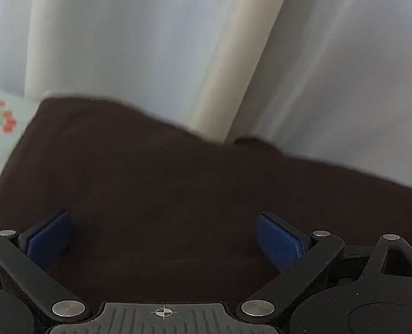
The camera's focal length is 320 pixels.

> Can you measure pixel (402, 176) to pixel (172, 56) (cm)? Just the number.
41.4
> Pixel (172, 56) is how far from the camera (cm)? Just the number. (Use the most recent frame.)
36.0
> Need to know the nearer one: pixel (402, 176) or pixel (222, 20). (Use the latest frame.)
pixel (222, 20)
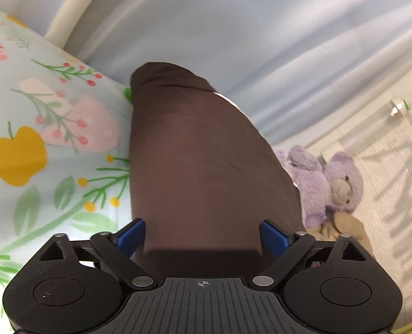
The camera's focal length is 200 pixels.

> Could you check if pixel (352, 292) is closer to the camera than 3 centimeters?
No
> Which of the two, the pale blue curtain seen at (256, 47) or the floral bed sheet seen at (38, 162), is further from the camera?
pale blue curtain
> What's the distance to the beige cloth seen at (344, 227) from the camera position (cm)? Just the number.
52.0
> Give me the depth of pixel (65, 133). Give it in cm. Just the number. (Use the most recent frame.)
17.9
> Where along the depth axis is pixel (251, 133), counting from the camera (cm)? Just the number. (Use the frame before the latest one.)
41.4
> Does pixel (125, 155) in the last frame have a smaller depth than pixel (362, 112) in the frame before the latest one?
Yes
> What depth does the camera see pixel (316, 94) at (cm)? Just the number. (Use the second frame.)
55.9
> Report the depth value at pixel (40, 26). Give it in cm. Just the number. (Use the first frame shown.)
31.9
